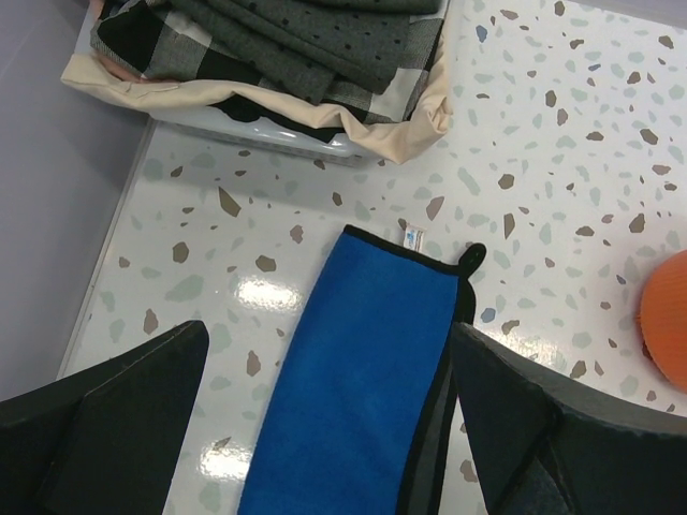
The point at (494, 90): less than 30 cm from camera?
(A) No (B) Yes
A
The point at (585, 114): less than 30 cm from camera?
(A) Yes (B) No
B
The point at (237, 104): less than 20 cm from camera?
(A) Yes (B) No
B
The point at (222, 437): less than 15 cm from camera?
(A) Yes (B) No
B
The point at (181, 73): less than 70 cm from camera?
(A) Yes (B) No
A
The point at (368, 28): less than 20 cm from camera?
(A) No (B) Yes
A
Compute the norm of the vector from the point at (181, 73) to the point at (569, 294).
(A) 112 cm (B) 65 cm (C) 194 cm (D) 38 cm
D
